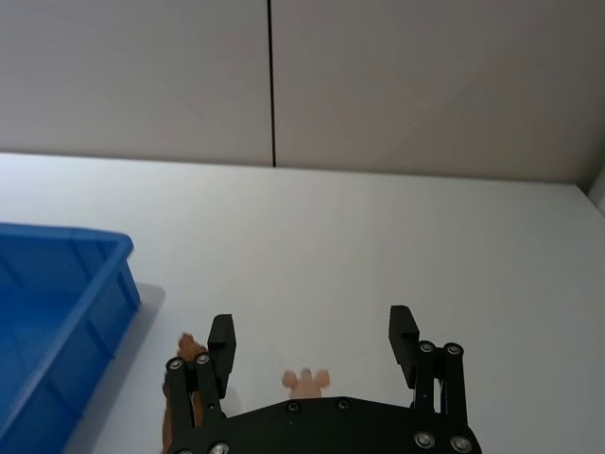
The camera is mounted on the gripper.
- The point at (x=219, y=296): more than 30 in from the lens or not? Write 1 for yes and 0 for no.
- 0
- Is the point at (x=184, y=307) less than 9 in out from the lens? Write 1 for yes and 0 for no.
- 0
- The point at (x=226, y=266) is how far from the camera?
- 14.8 in
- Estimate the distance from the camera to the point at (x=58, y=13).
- 16.5 in
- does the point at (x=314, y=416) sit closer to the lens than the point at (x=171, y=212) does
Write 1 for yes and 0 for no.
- 1
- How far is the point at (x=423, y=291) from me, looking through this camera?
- 13.8 in
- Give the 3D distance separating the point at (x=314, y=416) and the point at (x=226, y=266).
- 11.1 in
